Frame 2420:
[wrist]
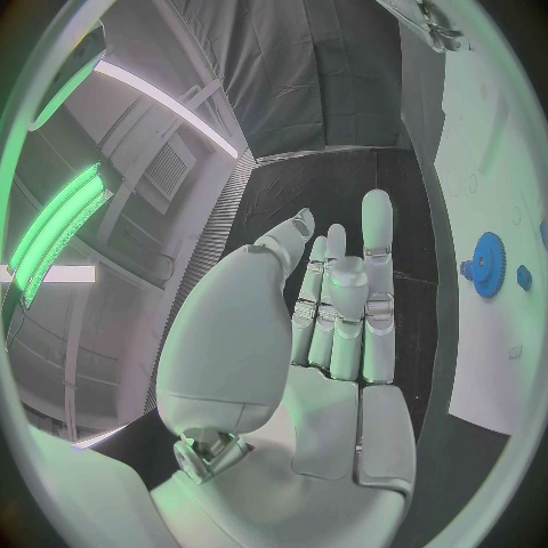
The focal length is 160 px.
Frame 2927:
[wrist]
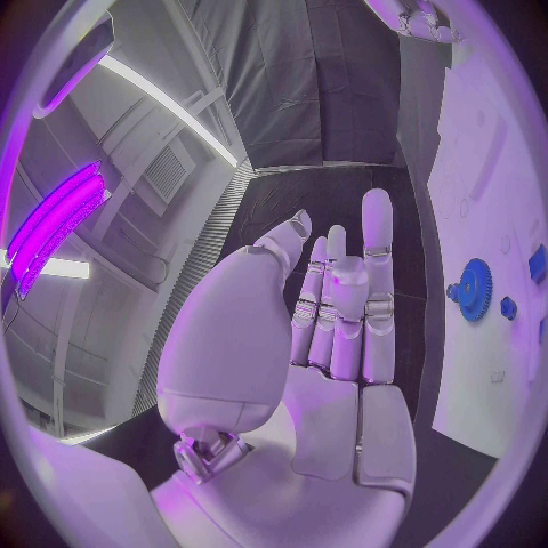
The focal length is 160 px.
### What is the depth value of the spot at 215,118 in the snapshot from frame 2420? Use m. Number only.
1.62

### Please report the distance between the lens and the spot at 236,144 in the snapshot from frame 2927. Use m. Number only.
1.86

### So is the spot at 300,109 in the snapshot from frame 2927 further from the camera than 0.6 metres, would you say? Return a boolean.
True

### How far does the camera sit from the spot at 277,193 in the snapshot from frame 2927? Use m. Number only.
1.24

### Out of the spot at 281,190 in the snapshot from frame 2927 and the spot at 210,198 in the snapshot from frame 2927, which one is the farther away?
spot at 210,198 in the snapshot from frame 2927

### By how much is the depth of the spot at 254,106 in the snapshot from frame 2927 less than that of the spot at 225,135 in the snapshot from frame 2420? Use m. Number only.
0.93

